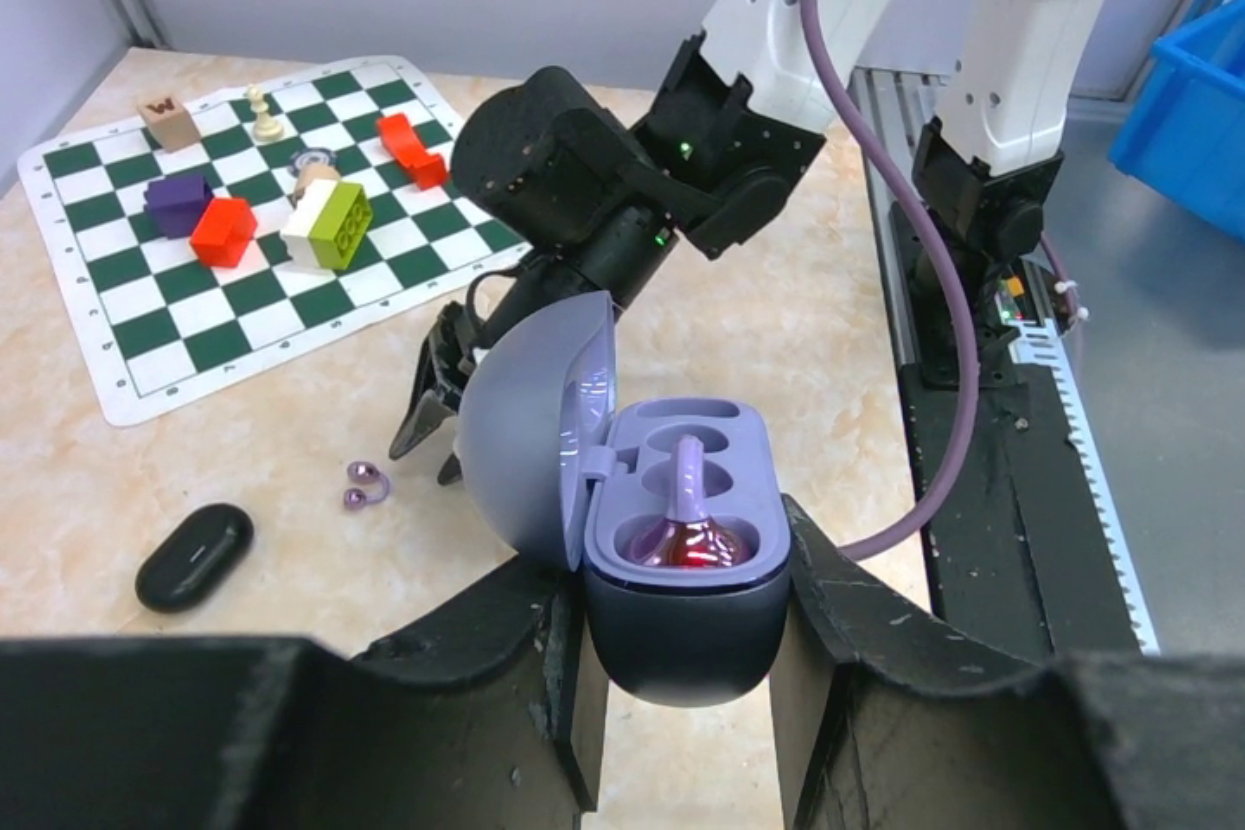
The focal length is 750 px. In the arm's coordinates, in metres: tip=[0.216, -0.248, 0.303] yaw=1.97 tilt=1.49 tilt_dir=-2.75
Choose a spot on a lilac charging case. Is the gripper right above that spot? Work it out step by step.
Lilac charging case: at (564, 459)
Where the gripper would land: (686, 511)
Error right in the image ≈ -0.017 m
Error up in the image ≈ -0.021 m (measured parallel to the ground, though from here the point appears above the landing spot)
Image right, in the arm's axes = (cos(yaw), sin(yaw)) = (cos(1.97), sin(1.97)) = (-0.389, 0.921)
Image up, in the arm's axes = (-sin(yaw), cos(yaw)) = (-0.921, -0.389)
Move = error right × image right + error up × image up = -0.017 × (-0.389, 0.921) + (-0.021) × (-0.921, -0.389) = (0.026, -0.007) m
New position = tip + move = (0.216, -0.248) + (0.026, -0.007) = (0.242, -0.255) m
Distance to move = √(0.026² + (-0.007)²) = 0.027 m
Lined up (within 0.02 m)? 0.027 ≥ 0.02, so no
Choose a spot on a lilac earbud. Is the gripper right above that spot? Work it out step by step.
Lilac earbud: at (365, 474)
Where the gripper would land: (686, 511)
Error right in the image ≈ -0.192 m
Error up in the image ≈ 0.168 m
Image right, in the arm's axes = (cos(yaw), sin(yaw)) = (cos(1.97), sin(1.97)) = (-0.389, 0.921)
Image up, in the arm's axes = (-sin(yaw), cos(yaw)) = (-0.921, -0.389)
Move = error right × image right + error up × image up = -0.192 × (-0.389, 0.921) + 0.168 × (-0.921, -0.389) = (-0.080, -0.242) m
New position = tip + move = (0.216, -0.248) + (-0.080, -0.242) = (0.136, -0.490) m
Distance to move = √((-0.080)² + (-0.242)²) = 0.255 m
Lined up (within 0.02 m)? 0.255 ≥ 0.02, so no
